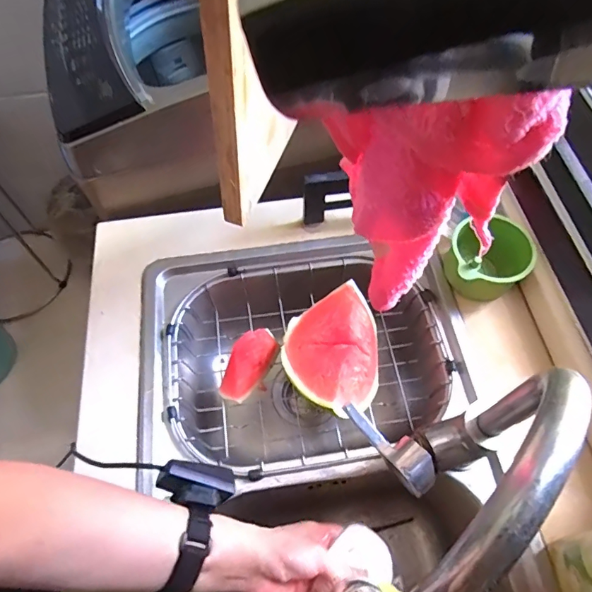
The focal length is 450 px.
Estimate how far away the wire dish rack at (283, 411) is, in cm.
62.0
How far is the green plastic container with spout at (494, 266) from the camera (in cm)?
59.7
